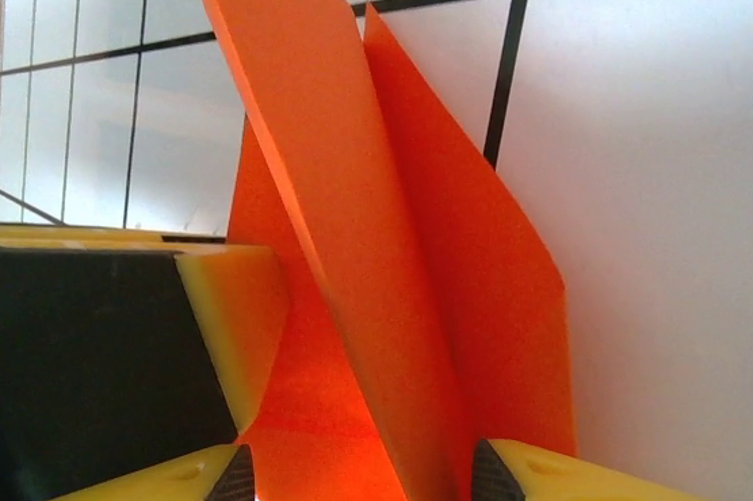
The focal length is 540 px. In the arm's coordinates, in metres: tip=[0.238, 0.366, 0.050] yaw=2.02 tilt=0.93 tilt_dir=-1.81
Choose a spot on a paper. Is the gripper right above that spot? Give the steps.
Paper: at (367, 280)
Spot straight below the gripper: (469, 438)
Error right in the picture ≈ -0.003 m
Error up in the picture ≈ 0.033 m
Picture right, in the arm's axes = (cos(yaw), sin(yaw)) = (cos(2.02), sin(2.02)) = (-0.434, 0.901)
Picture up, in the arm's axes = (-sin(yaw), cos(yaw)) = (-0.901, -0.434)
Move = error right · picture right + error up · picture up = -0.003 · (-0.434, 0.901) + 0.033 · (-0.901, -0.434) = (-0.028, -0.017) m
Target = tip + move = (0.238, 0.366) + (-0.028, -0.017) = (0.210, 0.349) m
Length of the move = √((-0.028)² + (-0.017)²) = 0.033 m
Lined up (within 0.02 m)? 0.033 ≥ 0.02, so no
